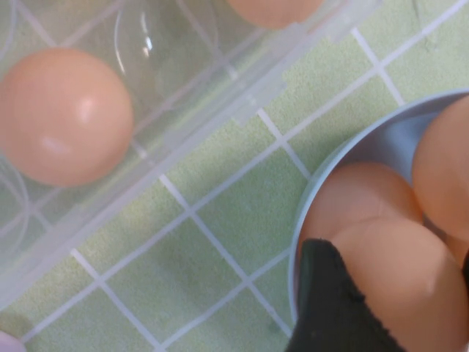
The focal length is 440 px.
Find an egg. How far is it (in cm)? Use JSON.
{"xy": [67, 115], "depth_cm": 13.6}
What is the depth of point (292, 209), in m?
0.193
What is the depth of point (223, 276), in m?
0.196
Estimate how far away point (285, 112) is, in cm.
18.7
